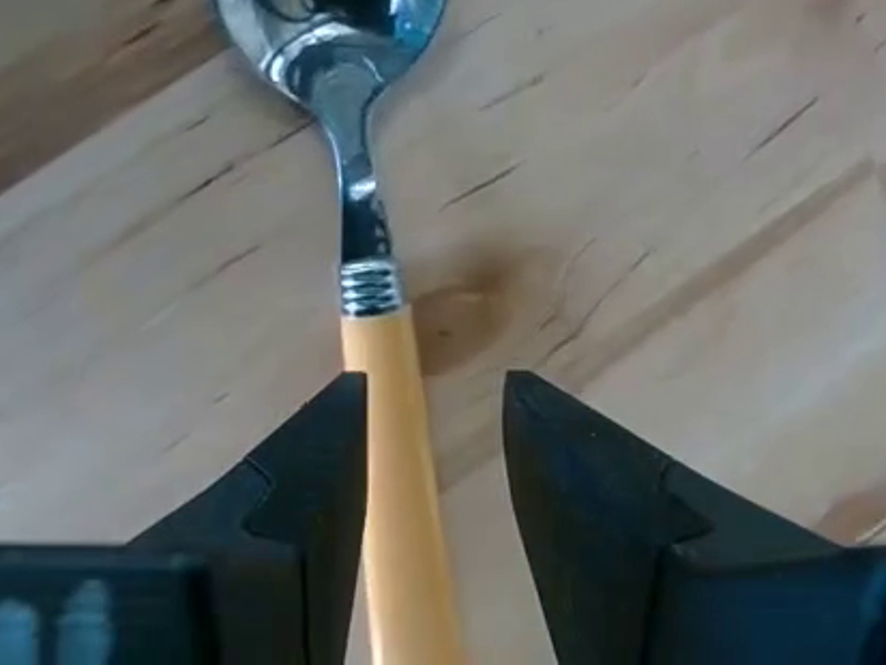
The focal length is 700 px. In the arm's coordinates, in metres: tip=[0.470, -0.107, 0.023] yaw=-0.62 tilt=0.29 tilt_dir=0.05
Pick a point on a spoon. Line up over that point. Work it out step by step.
Spoon: at (374, 301)
Spot straight below the gripper: (408, 367)
Offset right in the image ≈ -0.007 m
Offset up in the image ≈ 0.013 m
Image right, in the arm's axes = (cos(yaw), sin(yaw)) = (cos(-0.62), sin(-0.62)) = (0.814, -0.581)
Image up, in the arm's axes = (-sin(yaw), cos(yaw)) = (0.581, 0.814)
Move = offset right · image right + offset up · image up = -0.007 · (0.814, -0.581) + 0.013 · (0.581, 0.814) = (0.002, 0.015) m
Target = tip + move = (0.470, -0.107) + (0.002, 0.015) = (0.472, -0.092) m
Length of the move = √(0.002² + 0.015²) = 0.015 m
Lined up to begin with (within 0.02 m)? 0.015 < 0.02, so yes
